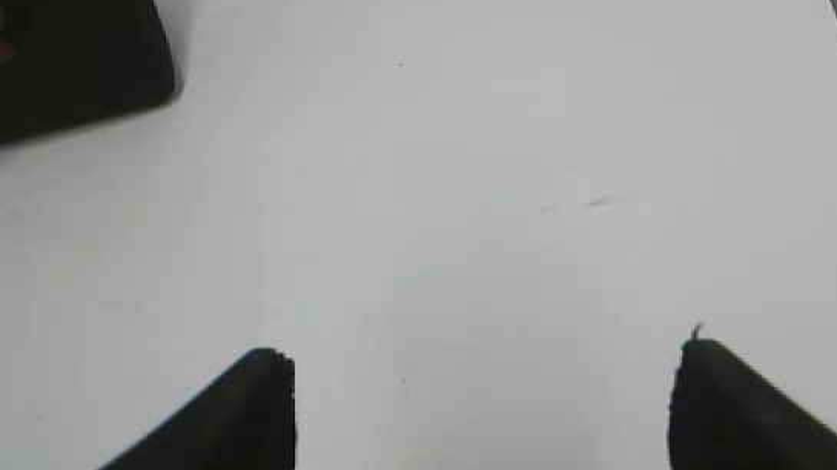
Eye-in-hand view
How much do I need to move up or down, in my own frame, to center the gripper on the black bag seen at <69, 31>? Report lengths in cm. Reply in plain English. A correction of 1.8 cm up.
Should the end effector go left or right so it's aligned with the black bag seen at <69, 31>? Reply in plain English. left
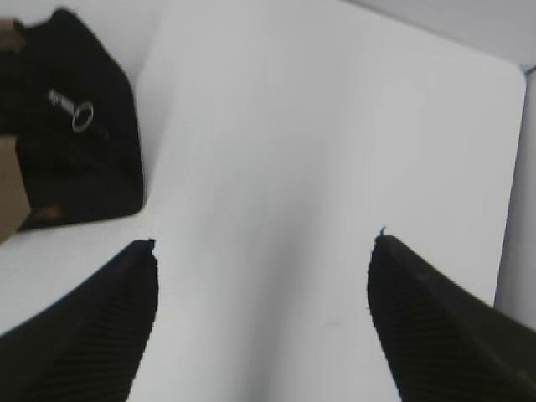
Should the end effector go left or right so it's aligned with the bag seen at <85, 167>? Reply in plain English. left
